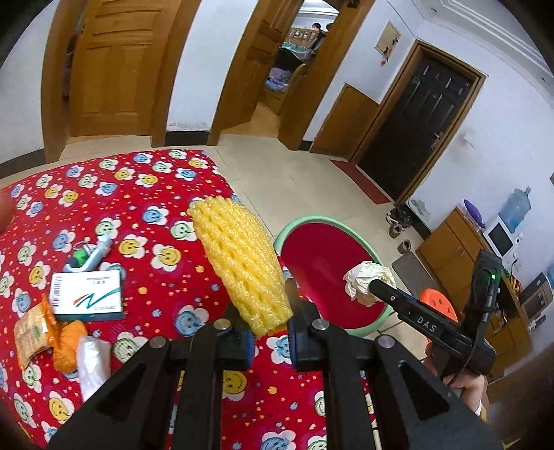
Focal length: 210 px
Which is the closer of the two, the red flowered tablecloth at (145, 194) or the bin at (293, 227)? It looks like the red flowered tablecloth is nearer.
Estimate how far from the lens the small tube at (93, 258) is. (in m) 0.170 metres, roughly.
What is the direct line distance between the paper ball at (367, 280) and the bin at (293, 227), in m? I'd say 0.180 metres.
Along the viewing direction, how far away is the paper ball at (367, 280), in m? Maybe 0.229 metres.
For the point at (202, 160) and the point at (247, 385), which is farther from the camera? The point at (202, 160), I'd say.
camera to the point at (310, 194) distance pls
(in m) The point at (310, 194) sits about 1.602 metres away.
